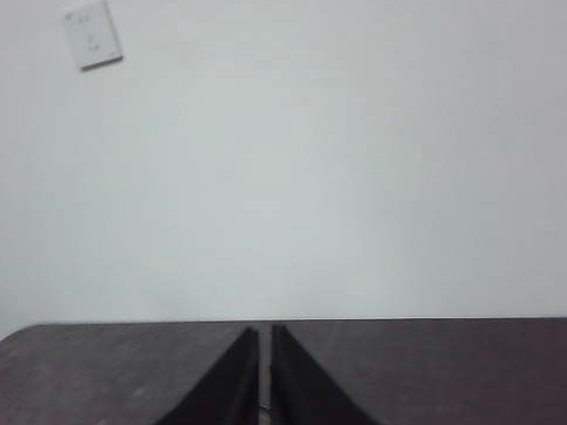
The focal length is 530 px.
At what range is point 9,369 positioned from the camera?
91.7 cm

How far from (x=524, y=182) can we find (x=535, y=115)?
0.278ft

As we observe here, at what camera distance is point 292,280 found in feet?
2.804

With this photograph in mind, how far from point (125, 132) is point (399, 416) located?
0.592m

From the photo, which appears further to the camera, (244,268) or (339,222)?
(244,268)

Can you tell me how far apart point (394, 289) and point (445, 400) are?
21.0cm

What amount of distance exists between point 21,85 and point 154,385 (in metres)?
0.553

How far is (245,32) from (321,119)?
163 mm

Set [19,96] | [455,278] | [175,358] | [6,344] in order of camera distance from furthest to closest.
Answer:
[6,344]
[19,96]
[175,358]
[455,278]

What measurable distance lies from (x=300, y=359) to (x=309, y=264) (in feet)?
2.412

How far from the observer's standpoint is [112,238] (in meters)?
0.943

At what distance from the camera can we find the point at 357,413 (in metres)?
0.083

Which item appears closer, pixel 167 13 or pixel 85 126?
pixel 167 13

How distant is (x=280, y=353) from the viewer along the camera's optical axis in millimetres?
105

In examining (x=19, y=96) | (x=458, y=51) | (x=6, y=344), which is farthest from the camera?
(x=6, y=344)

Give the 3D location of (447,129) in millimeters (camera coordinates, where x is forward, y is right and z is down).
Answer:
(705, 214, -108)

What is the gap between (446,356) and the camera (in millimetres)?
699

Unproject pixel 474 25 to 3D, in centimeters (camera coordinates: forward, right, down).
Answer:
(66.1, 23.2, -22.9)

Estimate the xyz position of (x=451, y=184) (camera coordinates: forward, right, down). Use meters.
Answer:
(0.724, 0.225, -0.037)

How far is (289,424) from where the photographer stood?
0.090 meters

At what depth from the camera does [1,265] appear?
104.7cm

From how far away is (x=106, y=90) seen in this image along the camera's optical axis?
0.850 m

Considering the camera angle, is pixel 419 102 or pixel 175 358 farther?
pixel 175 358
